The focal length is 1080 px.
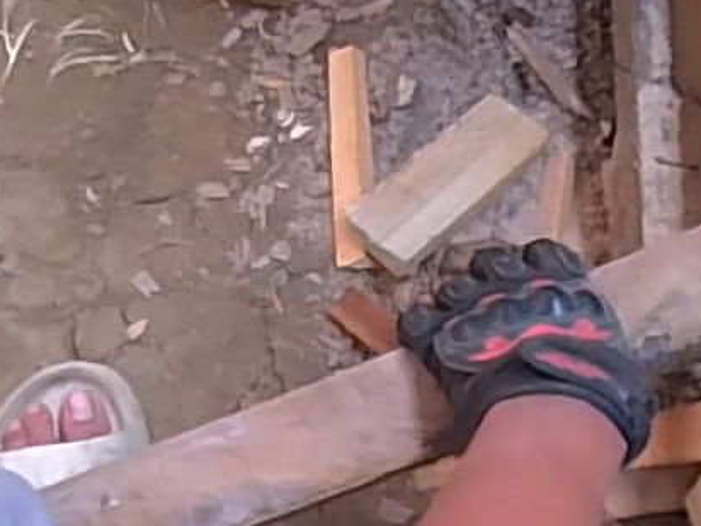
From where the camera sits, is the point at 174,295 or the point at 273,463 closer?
the point at 273,463

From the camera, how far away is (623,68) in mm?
772

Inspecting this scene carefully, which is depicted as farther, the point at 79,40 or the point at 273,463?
the point at 79,40

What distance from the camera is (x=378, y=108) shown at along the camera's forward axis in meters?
0.84

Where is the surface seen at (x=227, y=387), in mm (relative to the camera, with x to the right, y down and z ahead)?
(-88, 88, 770)

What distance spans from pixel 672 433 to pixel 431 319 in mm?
224

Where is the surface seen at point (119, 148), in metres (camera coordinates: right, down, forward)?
(-0.178, -0.088, 0.827)

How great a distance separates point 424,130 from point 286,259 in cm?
15.2

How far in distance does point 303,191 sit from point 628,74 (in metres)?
0.25

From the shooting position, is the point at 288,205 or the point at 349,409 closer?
the point at 349,409

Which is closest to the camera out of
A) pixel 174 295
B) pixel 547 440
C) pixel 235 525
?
pixel 547 440

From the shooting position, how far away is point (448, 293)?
0.58m

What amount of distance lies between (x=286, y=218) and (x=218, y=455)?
0.896 ft

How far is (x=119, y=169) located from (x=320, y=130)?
6.20 inches

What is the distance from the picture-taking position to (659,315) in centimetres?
57.5

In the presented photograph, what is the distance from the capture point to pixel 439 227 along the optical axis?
2.553 ft

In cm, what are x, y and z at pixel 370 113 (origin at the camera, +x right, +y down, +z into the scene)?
(1.5, -11.6, 83.6)

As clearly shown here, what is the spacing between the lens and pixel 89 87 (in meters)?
0.84

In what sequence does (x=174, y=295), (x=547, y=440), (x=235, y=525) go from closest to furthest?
(x=547, y=440), (x=235, y=525), (x=174, y=295)

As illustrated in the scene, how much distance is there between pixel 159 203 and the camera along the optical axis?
814 millimetres

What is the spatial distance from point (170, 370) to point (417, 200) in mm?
214

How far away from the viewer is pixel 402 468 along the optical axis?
0.56m

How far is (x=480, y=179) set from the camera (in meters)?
0.80
